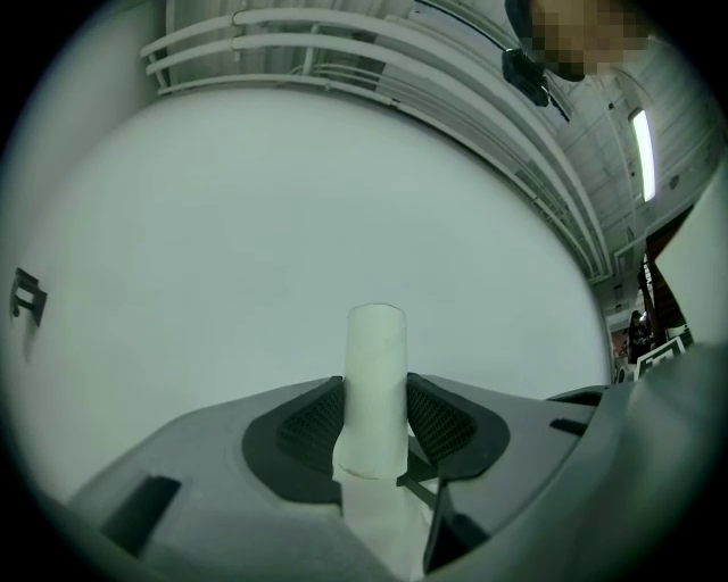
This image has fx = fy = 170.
the tube at column 375, row 374 distance from the spot at column 502, row 281: 51.9cm
d_depth(the spot at column 383, row 148, the tube at column 375, row 374): 41.7cm
point-to-point distance the spot at column 383, row 148–the spot at column 238, row 237: 58.2cm
the spot at column 311, row 224 depth from viewpoint: 29.1cm
depth to the spot at column 294, row 147: 37.5cm
camera range to the spot at column 238, row 237: 23.7cm
